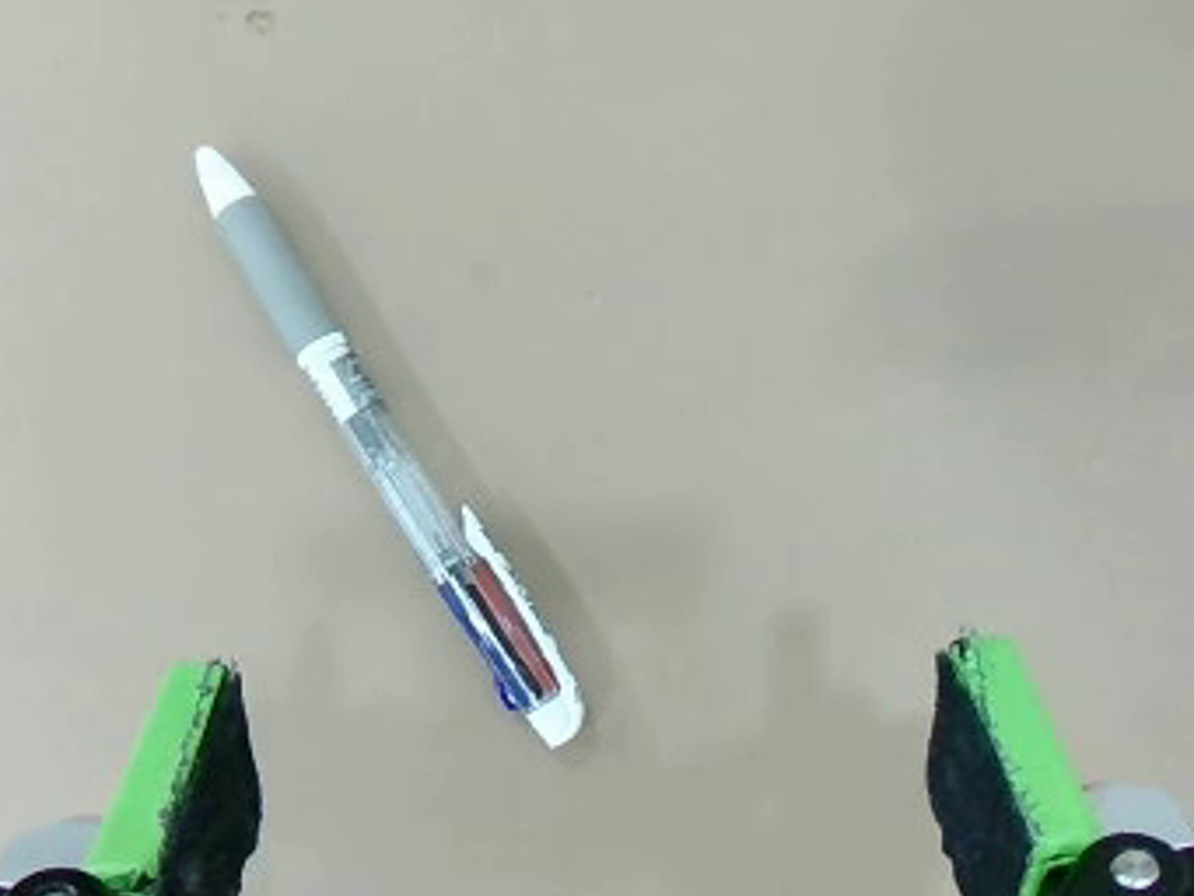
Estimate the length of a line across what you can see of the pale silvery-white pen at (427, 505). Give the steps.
Actual span ≈ 13.9 cm
Opposite edges: (211, 148), (571, 741)
Span in the image = √((571 − 211)² + (741 − 148)²) = 694 px
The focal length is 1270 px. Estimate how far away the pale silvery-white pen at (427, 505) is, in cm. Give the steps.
Distance = focal length × actual span / span in the image = 1270 × 13.9 / 694 = 25.4 cm
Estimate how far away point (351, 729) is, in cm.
24.6
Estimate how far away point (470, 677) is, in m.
0.244
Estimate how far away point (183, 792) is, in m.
0.114
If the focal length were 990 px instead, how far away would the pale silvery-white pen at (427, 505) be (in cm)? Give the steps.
Distance = focal length × actual span / span in the image = 990 × 13.9 / 694 = 19.8 cm
